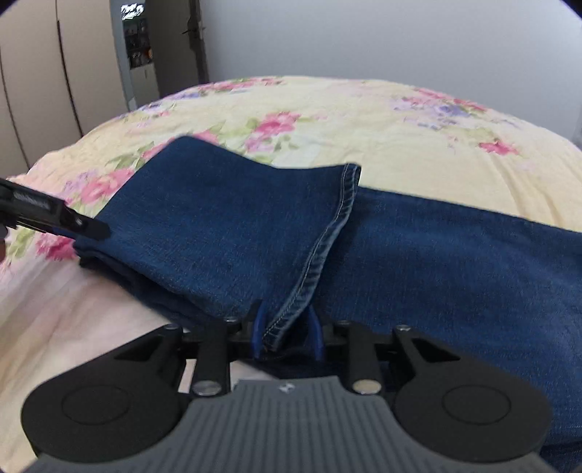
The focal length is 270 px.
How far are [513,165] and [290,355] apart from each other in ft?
1.514

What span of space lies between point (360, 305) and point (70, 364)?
217mm

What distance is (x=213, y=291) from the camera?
0.176 m

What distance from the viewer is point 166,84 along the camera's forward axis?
7.429 feet

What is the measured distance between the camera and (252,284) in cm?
18.3

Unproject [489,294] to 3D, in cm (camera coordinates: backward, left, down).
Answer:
(-15.6, -14.6, 3.6)

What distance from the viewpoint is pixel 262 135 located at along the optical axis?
0.427 m

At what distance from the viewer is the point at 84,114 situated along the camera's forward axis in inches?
50.22

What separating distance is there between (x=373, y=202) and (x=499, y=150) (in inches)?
14.17

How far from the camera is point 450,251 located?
18.9 cm

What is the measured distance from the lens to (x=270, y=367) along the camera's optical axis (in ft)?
0.427

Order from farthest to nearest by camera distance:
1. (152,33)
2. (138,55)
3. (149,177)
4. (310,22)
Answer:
(138,55) → (152,33) → (310,22) → (149,177)

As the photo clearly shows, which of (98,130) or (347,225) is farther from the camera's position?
(98,130)

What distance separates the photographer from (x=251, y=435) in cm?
4.2

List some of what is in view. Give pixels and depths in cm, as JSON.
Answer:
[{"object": "wall", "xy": [400, 40], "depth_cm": 137.6}]

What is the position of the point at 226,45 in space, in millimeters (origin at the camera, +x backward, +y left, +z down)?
(-1906, 531, -1761)

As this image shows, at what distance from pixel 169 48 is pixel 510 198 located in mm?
2833

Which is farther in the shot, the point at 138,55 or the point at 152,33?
the point at 138,55
